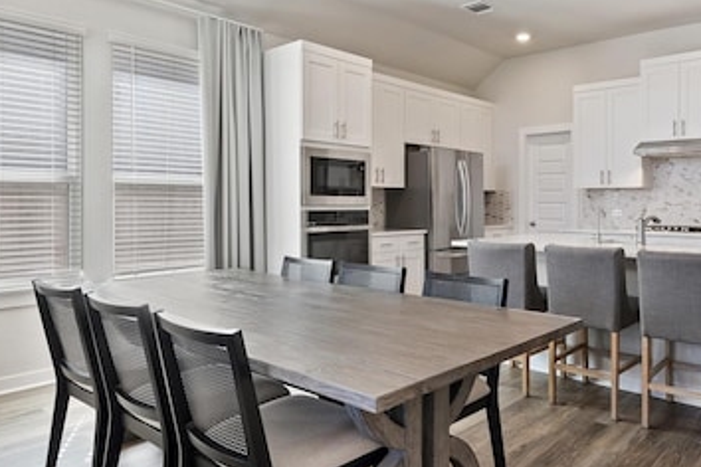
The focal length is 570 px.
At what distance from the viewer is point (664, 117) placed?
4736 mm

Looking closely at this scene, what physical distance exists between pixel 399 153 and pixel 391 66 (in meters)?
1.11

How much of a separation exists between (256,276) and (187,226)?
51.8 inches

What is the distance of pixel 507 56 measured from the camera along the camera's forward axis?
6.30 meters

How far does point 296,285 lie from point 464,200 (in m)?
3.06

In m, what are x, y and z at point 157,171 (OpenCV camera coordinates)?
(-1.32, -0.45, 4.27)

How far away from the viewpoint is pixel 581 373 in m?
3.01

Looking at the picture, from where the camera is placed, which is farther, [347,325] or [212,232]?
[212,232]

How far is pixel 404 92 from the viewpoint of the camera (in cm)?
547

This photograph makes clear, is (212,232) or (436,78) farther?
(436,78)

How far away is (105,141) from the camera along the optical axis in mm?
4049

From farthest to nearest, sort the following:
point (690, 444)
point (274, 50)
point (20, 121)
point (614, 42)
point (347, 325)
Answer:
1. point (614, 42)
2. point (274, 50)
3. point (20, 121)
4. point (690, 444)
5. point (347, 325)

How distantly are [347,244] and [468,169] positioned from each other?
1732 millimetres

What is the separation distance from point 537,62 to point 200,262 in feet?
13.8

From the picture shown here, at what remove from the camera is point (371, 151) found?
5.06m

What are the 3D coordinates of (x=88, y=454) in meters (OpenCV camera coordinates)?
(-1.16, 1.00, 2.87)

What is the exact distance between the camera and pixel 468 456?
2.03 m

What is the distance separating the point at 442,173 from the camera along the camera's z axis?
5.39 meters

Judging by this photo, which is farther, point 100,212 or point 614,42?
point 614,42

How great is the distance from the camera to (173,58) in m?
4.32

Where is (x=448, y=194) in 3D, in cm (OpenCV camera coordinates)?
(98, -38, 544)

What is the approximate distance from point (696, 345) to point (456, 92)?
177 inches

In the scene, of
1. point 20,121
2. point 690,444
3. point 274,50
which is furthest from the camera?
point 274,50
